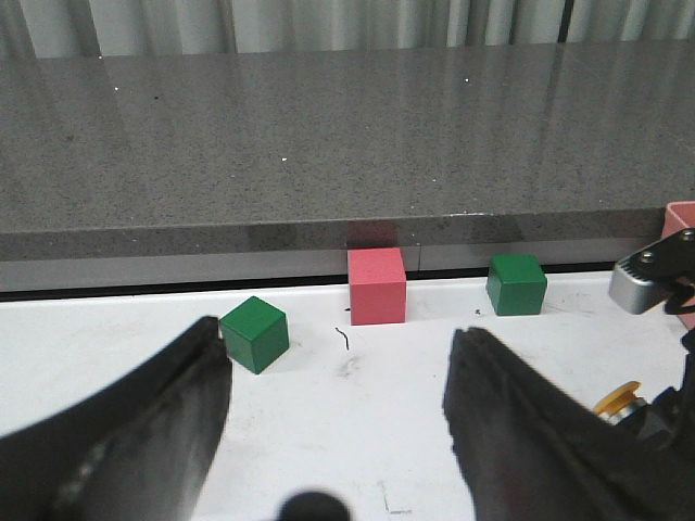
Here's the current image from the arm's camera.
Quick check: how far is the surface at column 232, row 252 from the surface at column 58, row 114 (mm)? 451 millimetres
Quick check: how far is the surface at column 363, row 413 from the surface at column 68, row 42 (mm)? 1004 millimetres
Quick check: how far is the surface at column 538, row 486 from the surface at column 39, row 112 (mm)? 960 millimetres
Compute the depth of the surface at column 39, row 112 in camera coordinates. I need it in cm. 85.3 centimetres
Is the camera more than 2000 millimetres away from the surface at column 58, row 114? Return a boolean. False
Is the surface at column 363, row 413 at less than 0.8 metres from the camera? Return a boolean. True
